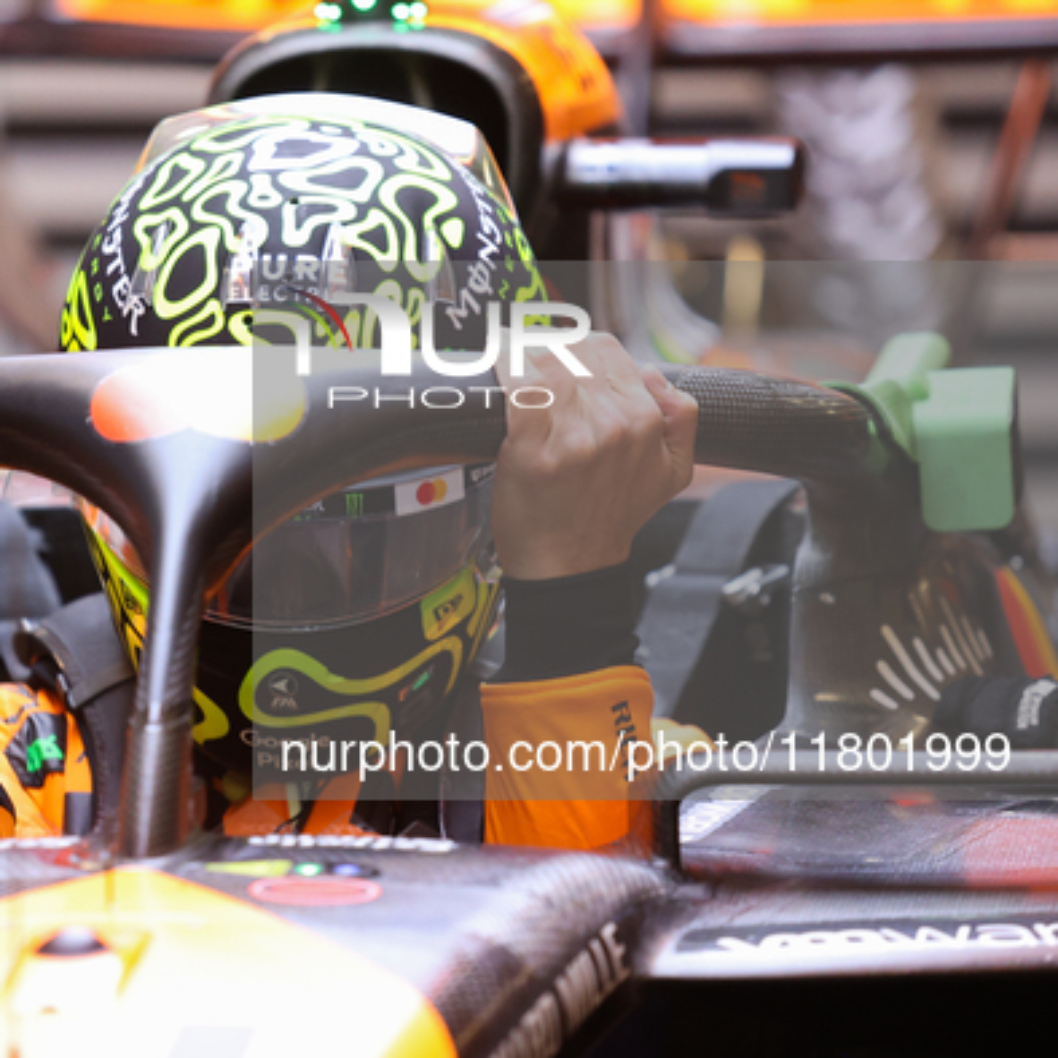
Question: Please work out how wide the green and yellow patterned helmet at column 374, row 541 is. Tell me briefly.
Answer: Roughly 23.3 centimetres.

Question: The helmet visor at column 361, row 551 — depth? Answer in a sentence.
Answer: I'd estimate 107.8 centimetres.

